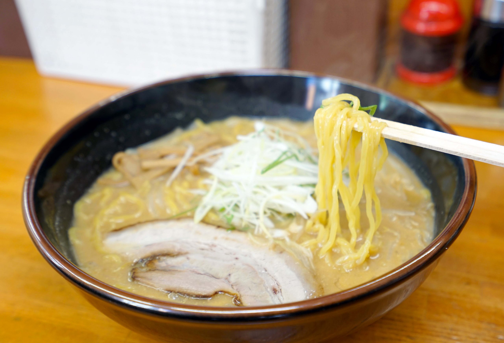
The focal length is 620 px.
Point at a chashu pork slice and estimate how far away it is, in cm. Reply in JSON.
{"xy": [211, 263], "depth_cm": 29.9}
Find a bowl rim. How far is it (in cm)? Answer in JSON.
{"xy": [240, 312], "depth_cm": 23.5}
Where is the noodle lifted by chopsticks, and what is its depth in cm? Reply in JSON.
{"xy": [332, 180], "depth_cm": 30.9}
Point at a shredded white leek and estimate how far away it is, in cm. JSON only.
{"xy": [261, 182], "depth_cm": 33.2}
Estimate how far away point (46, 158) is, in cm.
32.4
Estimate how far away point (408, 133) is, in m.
0.28
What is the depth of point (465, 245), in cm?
33.4
